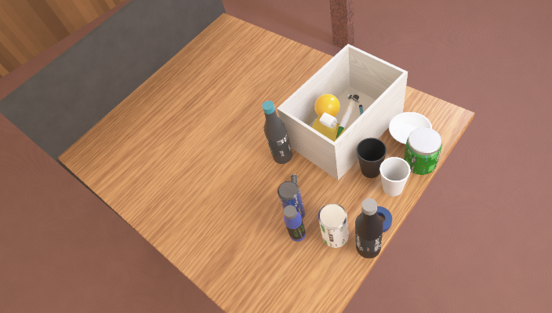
Question: In this picture, how far from the camera is the bowl located at (x=407, y=125)? [cm]
Answer: ~117.1 cm

Question: The charger located at (x=328, y=121) — depth? [cm]
Answer: ~107.1 cm

Question: Would you say the can located at (x=291, y=196) or the surface at (x=307, y=97) is farther from the camera?
Answer: the surface at (x=307, y=97)

Question: How far away from the viewer does the surface at (x=354, y=113) sit? [cm]
Answer: ~122.9 cm

Question: Tell me how far it is between the bowl located at (x=407, y=125) and the charger located at (x=328, y=121). [cm]
Answer: ~26.1 cm

Question: Taking depth into account, what's the distance between the can located at (x=291, y=196) and the surface at (x=381, y=114)? [cm]
Answer: ~34.9 cm

Question: What's the range from the camera to the surface at (x=377, y=216)? [cm]
Answer: ~85.4 cm

Question: Has the surface at (x=397, y=78) got more than 300 cm of space between it and the camera? Answer yes or no.
Answer: no

